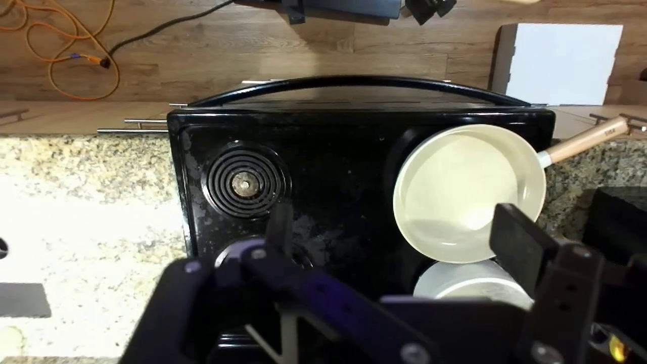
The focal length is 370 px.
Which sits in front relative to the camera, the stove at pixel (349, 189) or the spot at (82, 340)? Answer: stove at pixel (349, 189)
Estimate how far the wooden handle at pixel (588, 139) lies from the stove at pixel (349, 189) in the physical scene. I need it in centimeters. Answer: 44.8
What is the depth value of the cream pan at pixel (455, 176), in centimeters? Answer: 72.4
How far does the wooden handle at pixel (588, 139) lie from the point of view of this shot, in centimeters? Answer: 67.9
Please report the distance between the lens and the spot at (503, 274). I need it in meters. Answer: 0.730
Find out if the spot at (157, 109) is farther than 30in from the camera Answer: yes
